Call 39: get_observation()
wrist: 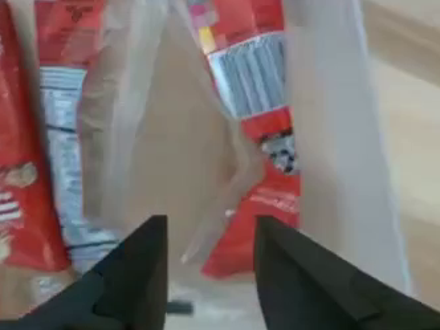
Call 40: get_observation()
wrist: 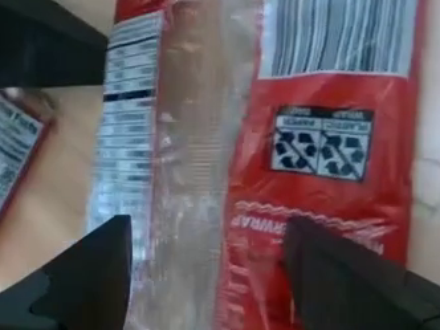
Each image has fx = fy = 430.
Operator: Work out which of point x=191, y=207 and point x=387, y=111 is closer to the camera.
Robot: Looks like point x=387, y=111.
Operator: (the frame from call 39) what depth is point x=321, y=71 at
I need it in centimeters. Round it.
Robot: Approximately 19 cm.
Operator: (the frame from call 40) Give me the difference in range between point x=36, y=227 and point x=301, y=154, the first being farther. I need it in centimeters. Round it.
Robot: Point x=36, y=227 is 6 cm farther back.
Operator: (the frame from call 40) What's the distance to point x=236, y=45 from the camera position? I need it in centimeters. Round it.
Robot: Looks like 13 cm.
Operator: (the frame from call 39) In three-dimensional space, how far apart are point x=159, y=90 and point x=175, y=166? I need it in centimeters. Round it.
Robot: I'd say 4 cm.
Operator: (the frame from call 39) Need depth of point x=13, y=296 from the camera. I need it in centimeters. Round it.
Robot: 20 cm.
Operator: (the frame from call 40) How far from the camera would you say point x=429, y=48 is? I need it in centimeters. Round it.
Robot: About 11 cm.
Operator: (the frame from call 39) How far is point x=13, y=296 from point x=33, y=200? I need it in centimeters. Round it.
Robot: My estimate is 5 cm.
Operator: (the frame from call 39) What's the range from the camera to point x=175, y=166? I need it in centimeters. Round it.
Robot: I'd say 20 cm.
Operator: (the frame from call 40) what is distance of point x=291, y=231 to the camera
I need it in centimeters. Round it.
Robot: I'd say 10 cm.
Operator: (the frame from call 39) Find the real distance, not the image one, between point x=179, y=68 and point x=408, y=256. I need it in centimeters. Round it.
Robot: Roughly 14 cm.
